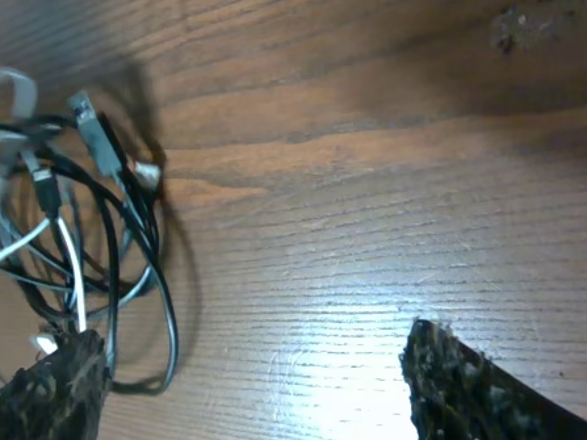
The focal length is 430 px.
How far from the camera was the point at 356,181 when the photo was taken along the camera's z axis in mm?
184

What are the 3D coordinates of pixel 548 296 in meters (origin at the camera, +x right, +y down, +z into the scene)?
(0.091, 0.027, 0.165)

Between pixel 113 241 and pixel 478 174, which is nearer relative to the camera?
pixel 478 174

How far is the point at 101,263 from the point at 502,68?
22.2cm

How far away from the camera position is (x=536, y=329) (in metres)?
0.167

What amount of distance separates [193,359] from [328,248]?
0.332 feet

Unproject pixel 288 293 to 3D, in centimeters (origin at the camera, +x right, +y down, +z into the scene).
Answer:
(-0.3, 3.5, 20.2)

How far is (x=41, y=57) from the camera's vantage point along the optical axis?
9.53 inches

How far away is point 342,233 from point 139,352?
0.143 meters

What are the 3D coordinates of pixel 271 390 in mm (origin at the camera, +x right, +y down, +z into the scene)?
(-12, 85, 213)

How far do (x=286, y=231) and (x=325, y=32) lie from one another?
0.288 feet

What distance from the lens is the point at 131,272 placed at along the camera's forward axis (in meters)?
0.237

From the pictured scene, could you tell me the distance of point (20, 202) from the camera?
26.6 cm

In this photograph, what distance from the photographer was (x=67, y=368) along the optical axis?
0.083 m

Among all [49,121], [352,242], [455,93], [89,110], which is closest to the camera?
[455,93]

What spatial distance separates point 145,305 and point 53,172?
0.089 meters

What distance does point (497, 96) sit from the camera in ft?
0.530

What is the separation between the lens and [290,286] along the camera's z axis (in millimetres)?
201

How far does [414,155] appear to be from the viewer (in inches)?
6.87

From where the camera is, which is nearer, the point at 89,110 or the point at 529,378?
the point at 529,378

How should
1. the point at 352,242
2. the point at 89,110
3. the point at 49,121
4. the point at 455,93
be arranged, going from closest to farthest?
the point at 455,93
the point at 352,242
the point at 89,110
the point at 49,121

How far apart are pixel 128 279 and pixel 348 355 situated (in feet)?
0.428
